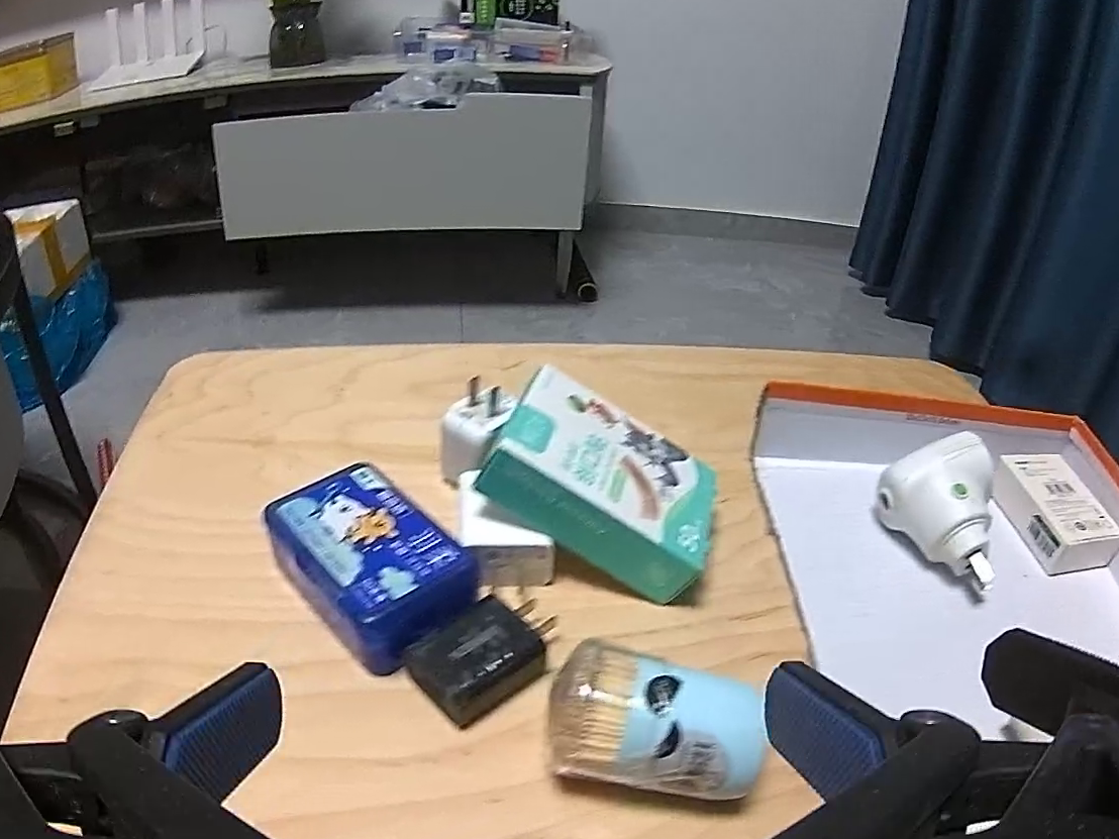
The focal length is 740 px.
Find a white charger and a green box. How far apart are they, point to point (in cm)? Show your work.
White charger: pixel (467, 430), depth ≈ 31.1 cm
Green box: pixel (598, 483), depth ≈ 27.1 cm
Gap across the image ≈ 5.6 cm
Depth gap = 31.1 - 27.1 = 4.0 cm
Distance = √(gap across the image² + depth gap²) = √(5.6² + 4.0²) = 6.9 cm
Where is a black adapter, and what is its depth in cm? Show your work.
Position in the image: (480, 657)
Edges: (425, 695), (530, 623)
Size in the image = √((530 - 425)² + (695 - 623)²) = 127 px
True size ≈ 4.4 cm
Depth = focal length · true size / size in the image = 740 · 4.4 / 127 = 25.6 cm
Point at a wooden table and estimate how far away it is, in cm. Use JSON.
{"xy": [207, 455], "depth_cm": 33.8}
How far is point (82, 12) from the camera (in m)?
0.939
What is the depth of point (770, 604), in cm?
28.8
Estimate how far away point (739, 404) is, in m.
0.397
